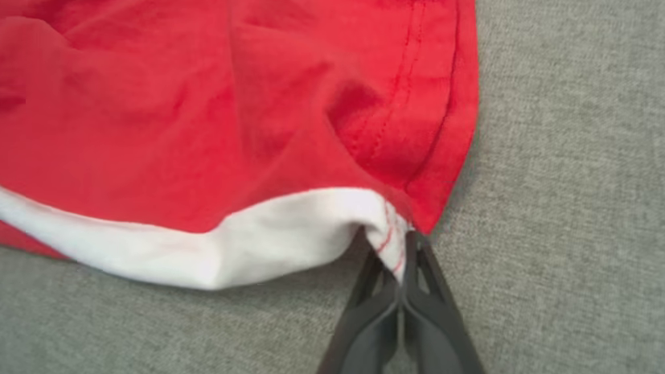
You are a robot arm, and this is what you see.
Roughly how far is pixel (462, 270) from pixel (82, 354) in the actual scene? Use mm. Around 116 millimetres.
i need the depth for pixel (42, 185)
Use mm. Around 162 millimetres.
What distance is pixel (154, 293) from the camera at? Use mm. Around 125 millimetres.
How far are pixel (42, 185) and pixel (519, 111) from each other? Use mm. Around 171 millimetres.
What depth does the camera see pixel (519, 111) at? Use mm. Around 111 millimetres.
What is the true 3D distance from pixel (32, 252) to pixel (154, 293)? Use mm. Around 61 millimetres.
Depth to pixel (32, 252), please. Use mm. Around 153 millimetres.
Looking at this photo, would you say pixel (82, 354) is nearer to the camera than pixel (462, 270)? No.
